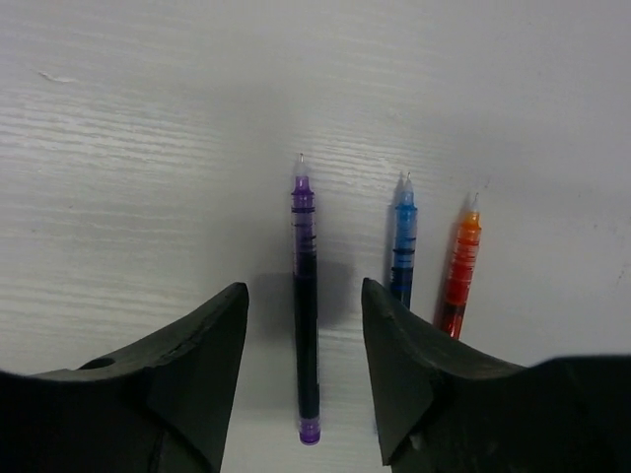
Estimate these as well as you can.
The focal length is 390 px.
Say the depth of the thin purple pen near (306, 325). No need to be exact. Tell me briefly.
The distance from the camera to the thin purple pen near (306, 325) is 16 centimetres.
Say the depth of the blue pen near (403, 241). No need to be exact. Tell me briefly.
The distance from the camera to the blue pen near (403, 241) is 16 centimetres.
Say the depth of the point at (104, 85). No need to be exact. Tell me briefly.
The distance from the camera to the point at (104, 85) is 13 centimetres.
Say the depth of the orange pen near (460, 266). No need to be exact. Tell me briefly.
The distance from the camera to the orange pen near (460, 266) is 16 centimetres.
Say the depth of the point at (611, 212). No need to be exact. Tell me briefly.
The distance from the camera to the point at (611, 212) is 17 centimetres.
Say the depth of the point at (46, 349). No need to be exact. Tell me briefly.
The distance from the camera to the point at (46, 349) is 15 centimetres.
